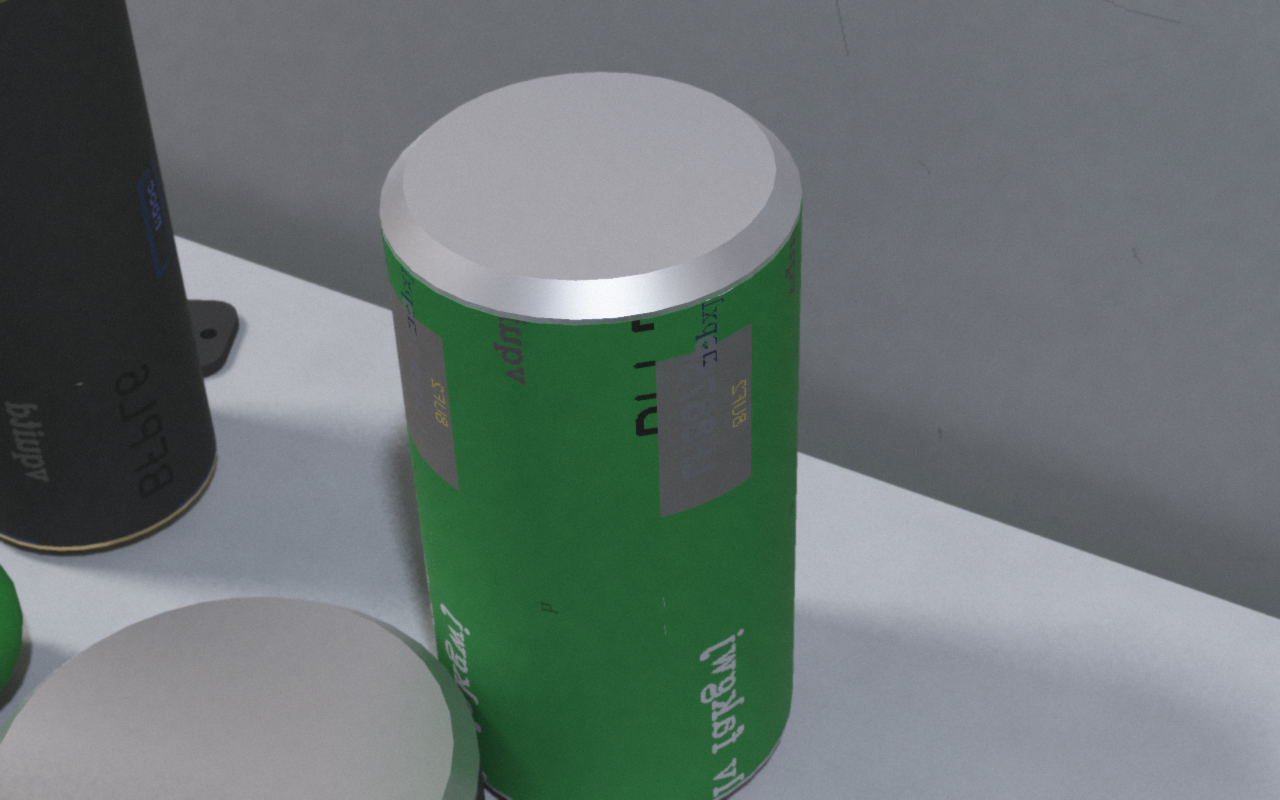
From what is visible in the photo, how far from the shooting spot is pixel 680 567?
34.9cm

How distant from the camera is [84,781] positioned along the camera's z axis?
0.36 meters

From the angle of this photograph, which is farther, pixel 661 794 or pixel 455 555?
pixel 661 794

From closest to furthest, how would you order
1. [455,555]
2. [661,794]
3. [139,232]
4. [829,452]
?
[455,555] → [661,794] → [139,232] → [829,452]

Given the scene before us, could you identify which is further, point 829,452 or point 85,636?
point 829,452

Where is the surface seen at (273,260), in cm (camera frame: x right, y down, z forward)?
(-9.4, -3.6, 55.3)

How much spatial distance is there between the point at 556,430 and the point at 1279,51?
0.483 ft

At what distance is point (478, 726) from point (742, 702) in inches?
1.86

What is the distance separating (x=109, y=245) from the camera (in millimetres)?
408

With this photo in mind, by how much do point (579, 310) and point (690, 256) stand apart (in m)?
0.02

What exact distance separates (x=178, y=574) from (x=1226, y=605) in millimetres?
212

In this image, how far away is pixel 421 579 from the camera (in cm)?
44.2

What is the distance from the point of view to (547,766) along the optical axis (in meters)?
0.38

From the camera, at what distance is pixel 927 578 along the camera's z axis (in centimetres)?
43.8

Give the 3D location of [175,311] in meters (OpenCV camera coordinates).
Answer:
(-0.093, -0.018, 0.434)

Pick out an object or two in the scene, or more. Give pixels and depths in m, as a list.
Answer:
- can (604,428): 0.327 m

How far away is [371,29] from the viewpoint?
0.49 m

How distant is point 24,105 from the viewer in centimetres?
38.2
